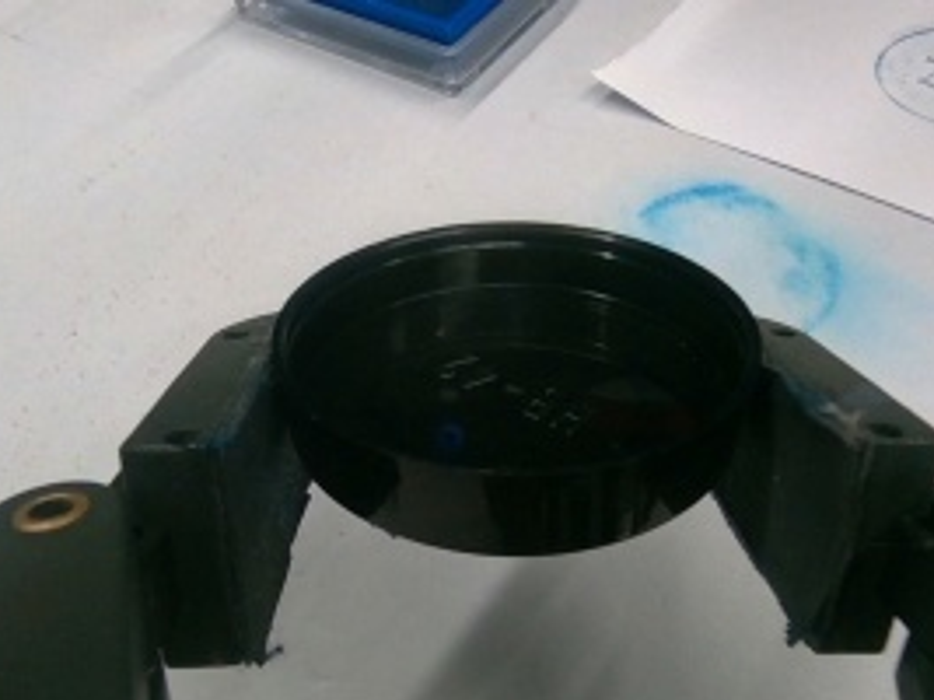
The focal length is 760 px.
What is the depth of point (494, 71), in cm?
21.2
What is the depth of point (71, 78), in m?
0.233
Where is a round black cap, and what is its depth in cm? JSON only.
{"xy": [519, 397], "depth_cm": 9.2}
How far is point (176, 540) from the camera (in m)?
0.070
